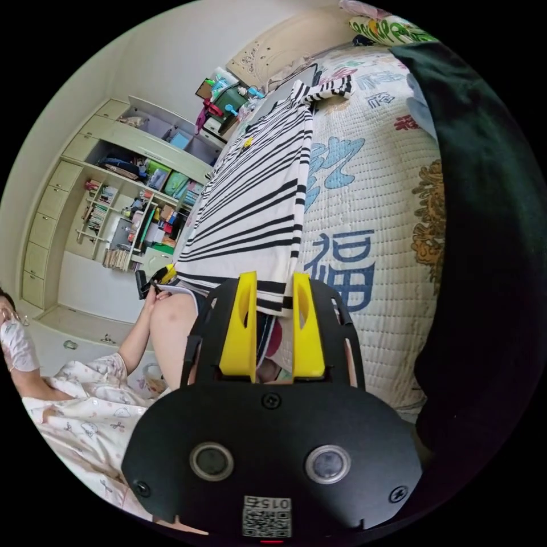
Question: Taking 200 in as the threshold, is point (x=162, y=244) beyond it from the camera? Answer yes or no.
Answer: no

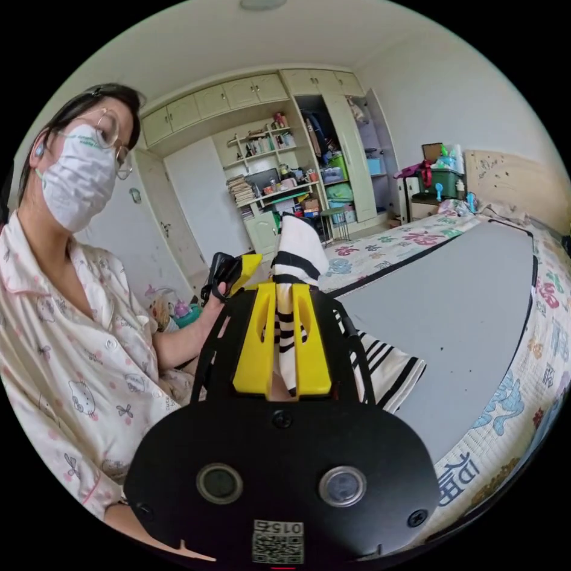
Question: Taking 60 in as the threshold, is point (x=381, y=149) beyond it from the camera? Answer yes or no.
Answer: yes

